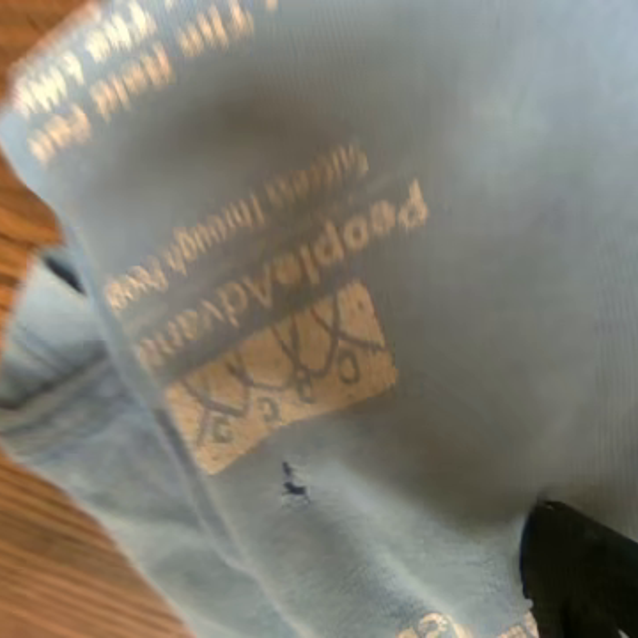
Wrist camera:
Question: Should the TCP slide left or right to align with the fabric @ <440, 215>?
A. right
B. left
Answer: A

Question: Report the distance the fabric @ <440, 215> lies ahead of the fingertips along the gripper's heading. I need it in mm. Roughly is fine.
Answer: 11 millimetres

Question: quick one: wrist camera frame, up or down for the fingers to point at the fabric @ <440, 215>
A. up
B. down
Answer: A

